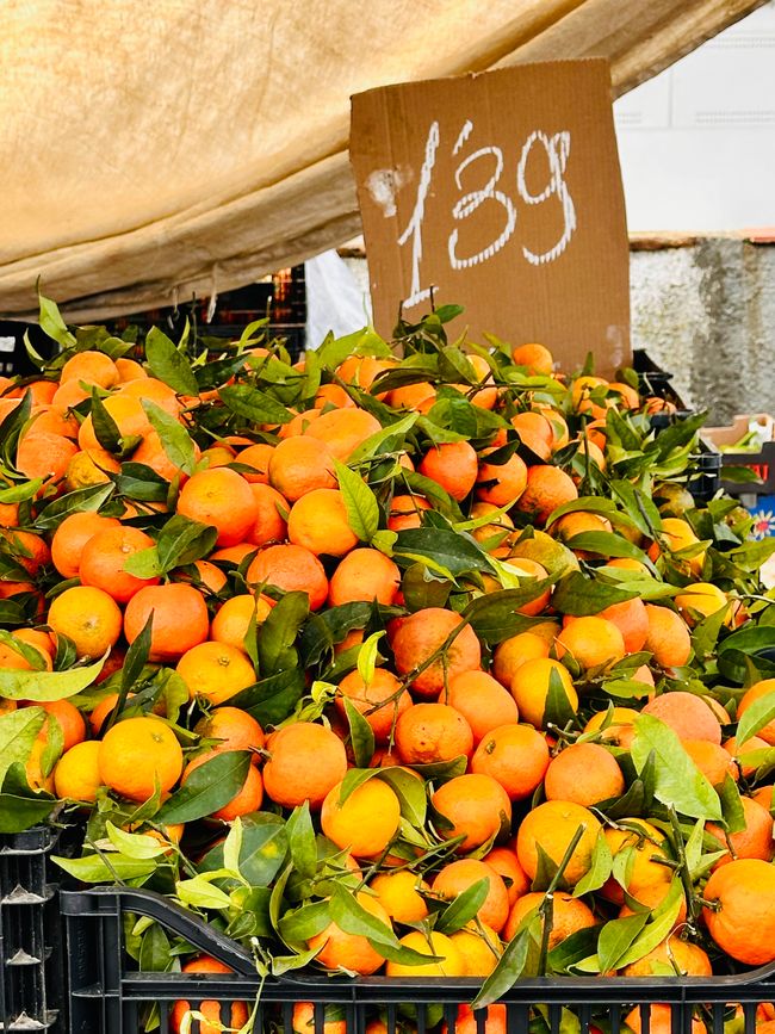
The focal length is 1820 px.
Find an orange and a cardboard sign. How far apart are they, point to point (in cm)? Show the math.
Orange: pixel (140, 757), depth ≈ 132.7 cm
Cardboard sign: pixel (498, 206), depth ≈ 229.2 cm
Difference across the image ≈ 65.0 cm
Depth difference = 229.2 - 132.7 = 96.5 cm
Straight-line distance = √(difference across the image² + depth difference²) = √(65.0² + 96.5²) = 116.3 cm
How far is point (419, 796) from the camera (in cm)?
136.2
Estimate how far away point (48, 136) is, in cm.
245.4
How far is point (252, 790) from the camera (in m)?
1.38
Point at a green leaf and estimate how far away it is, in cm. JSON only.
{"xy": [674, 771], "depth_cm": 136.4}
